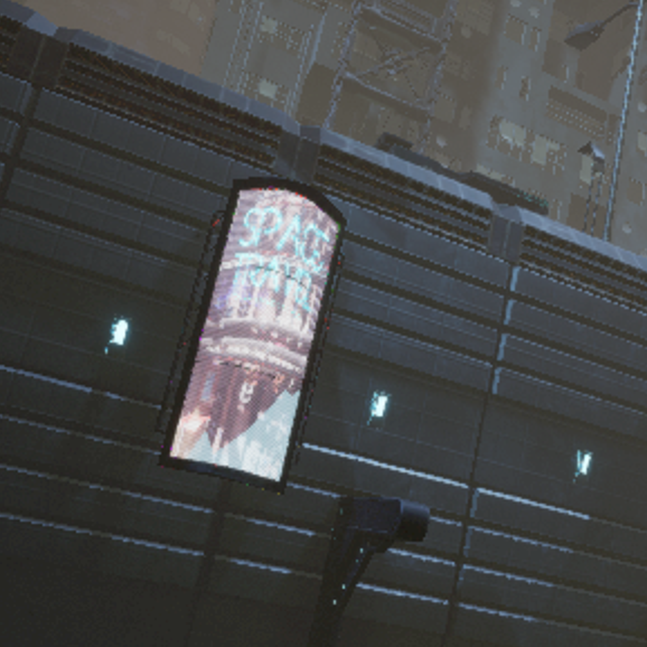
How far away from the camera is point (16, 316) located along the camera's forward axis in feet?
49.9

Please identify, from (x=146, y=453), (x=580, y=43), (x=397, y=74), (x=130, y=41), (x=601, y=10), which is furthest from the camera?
(x=130, y=41)

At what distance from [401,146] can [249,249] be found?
7.41 metres

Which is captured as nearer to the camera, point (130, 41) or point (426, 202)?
point (426, 202)

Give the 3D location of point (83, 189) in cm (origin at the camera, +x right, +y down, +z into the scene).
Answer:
(-514, -279, 1621)

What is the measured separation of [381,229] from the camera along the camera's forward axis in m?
18.0

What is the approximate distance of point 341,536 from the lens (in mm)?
15292

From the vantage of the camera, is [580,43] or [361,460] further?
[580,43]

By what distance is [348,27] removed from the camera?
34.3m

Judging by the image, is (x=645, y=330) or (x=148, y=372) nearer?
(x=148, y=372)

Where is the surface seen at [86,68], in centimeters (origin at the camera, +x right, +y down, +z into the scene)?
(-524, -556, 1699)

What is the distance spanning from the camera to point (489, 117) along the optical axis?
37486 mm

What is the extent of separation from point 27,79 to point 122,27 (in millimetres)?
56372

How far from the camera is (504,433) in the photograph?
18.1m

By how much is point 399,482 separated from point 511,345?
476 centimetres

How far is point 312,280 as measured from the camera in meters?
17.1

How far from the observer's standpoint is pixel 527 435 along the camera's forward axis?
59.9ft

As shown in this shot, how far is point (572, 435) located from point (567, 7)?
3267 centimetres

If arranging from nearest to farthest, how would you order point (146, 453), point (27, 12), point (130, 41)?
point (146, 453) → point (27, 12) → point (130, 41)

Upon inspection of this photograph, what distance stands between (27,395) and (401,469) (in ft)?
27.5

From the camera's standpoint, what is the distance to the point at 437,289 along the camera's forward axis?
59.4 ft

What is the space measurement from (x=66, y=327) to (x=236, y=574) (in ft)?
20.9

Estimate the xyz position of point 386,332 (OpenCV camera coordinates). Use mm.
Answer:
(1566, 315, 17415)
